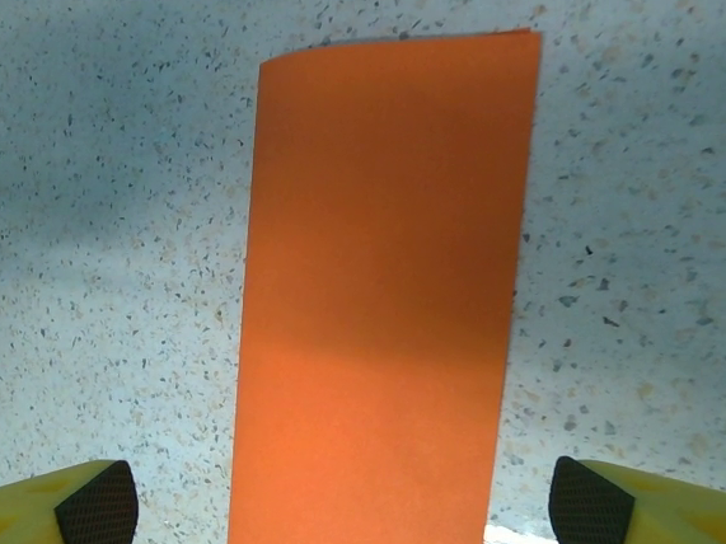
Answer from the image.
<question>What's the image-vertical offset of the orange paper at <389, 172> from the gripper's line in the wrist camera?</question>
<answer>3.8 centimeters up</answer>
<question>How far must the end effector move forward until its tips are level with the orange paper at <389, 172>?</question>
<answer>9.6 centimeters</answer>
<question>What's the left-right separation from the fingertips to the orange paper at <389, 172>?</question>
<answer>1.5 centimeters right</answer>
